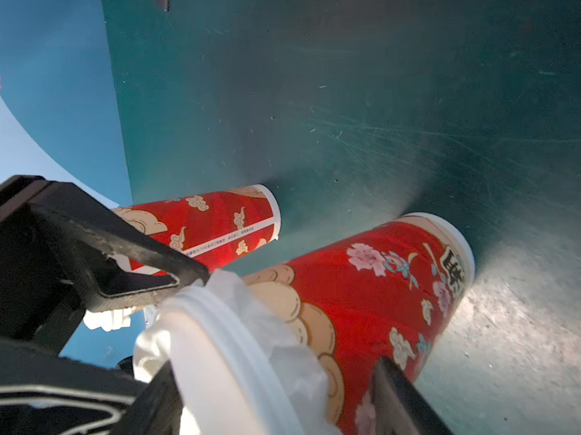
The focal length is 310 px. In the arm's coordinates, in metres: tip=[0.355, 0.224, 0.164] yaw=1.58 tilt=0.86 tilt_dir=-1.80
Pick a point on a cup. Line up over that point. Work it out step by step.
Cup: pixel (365, 298)
Where the gripper would land: (272, 382)
Error right in the picture ~ 0.003 m
Error up in the picture ~ 0.011 m
Picture right, in the arm's axes = (cos(yaw), sin(yaw)) = (cos(1.58), sin(1.58)) = (-0.009, 1.000)
Picture up, in the arm's axes = (-sin(yaw), cos(yaw)) = (-1.000, -0.009)
Move = error right * picture right + error up * picture up = 0.003 * (-0.009, 1.000) + 0.011 * (-1.000, -0.009) = (-0.011, 0.003) m
New position = tip + move = (0.355, 0.224) + (-0.011, 0.003) = (0.344, 0.227) m
Length of the move = sqrt((-0.011)**2 + 0.003**2) = 0.011 m
Lined up to begin with (within 0.02 m)? 0.011 < 0.02, so yes
